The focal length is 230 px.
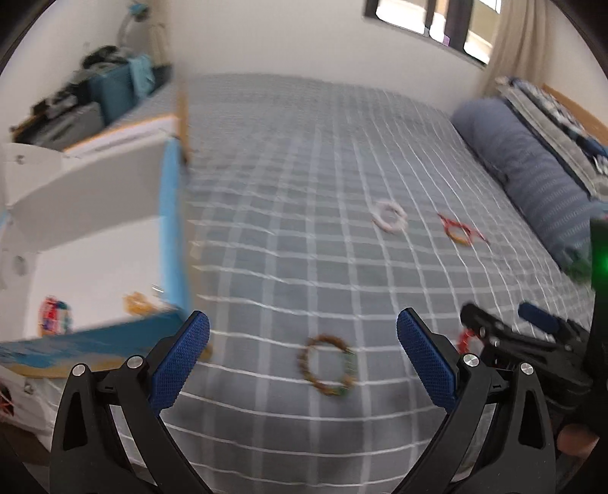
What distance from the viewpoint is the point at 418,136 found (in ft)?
2.40

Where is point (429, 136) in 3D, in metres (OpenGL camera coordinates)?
(0.507, 0.450, -0.753)

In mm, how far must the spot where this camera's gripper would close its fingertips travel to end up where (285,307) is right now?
117

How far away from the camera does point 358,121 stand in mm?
709

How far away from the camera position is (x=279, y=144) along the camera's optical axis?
50.9cm

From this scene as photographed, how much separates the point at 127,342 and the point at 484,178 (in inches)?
36.99

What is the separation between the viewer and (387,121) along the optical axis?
75.6 cm

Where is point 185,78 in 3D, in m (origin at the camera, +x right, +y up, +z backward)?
(-0.615, 0.899, -0.866)

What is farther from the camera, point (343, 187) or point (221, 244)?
point (343, 187)

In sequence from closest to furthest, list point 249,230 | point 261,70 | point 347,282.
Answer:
1. point 347,282
2. point 249,230
3. point 261,70

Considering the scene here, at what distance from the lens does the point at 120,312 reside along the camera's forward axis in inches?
8.01

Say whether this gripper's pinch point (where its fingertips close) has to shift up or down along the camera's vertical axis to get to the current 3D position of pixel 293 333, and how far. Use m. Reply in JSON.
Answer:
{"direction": "down", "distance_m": 0.051}

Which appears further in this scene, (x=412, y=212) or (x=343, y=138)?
(x=343, y=138)

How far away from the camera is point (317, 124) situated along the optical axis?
633 millimetres

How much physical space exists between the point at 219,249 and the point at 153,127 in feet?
1.19

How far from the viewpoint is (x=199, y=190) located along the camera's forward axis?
35.3cm

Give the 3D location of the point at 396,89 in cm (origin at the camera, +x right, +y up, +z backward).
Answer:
(48.2, 81.4, -91.2)

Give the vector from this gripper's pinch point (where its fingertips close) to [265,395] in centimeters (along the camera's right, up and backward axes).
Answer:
(-3.3, -9.8, -5.0)

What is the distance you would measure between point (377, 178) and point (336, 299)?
307mm

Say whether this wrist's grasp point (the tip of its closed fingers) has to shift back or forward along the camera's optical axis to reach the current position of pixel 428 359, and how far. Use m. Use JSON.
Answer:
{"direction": "back", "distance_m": 0.056}

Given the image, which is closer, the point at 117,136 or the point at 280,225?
the point at 280,225

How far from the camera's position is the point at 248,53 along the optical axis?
82.5 centimetres

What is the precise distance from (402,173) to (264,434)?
55.5 centimetres

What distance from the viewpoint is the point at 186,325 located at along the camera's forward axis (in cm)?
8.9

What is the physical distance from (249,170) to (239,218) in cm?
13.9

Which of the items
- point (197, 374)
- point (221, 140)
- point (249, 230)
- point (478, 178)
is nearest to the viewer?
point (197, 374)

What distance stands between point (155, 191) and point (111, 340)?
234mm
